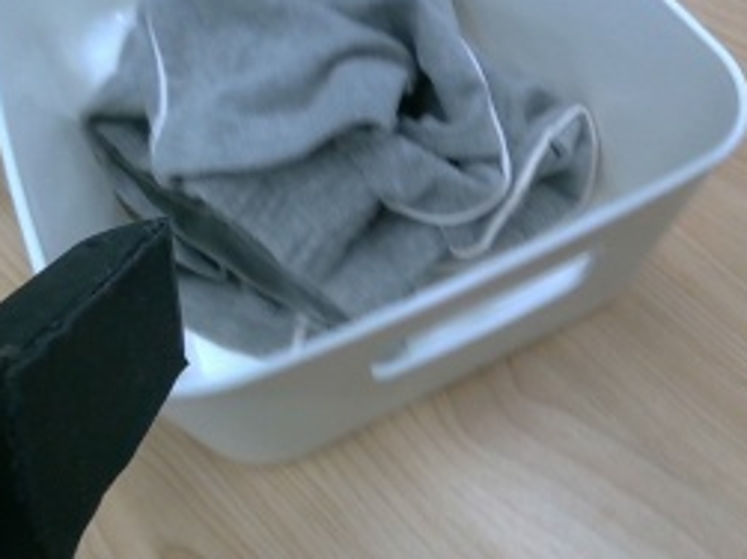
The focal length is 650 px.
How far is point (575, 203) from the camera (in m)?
0.263
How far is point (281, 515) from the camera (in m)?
0.207
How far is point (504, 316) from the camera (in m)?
0.209
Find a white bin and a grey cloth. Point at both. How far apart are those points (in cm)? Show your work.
White bin: pixel (569, 16), depth ≈ 25.5 cm
Grey cloth: pixel (311, 126), depth ≈ 21.9 cm
Offset across the image ≈ 10.8 cm
Depth offset = 25.5 − 21.9 = 3.6 cm
Distance = √(offset across the image² + depth offset²) = √(10.8² + 3.6²) = 11.4 cm
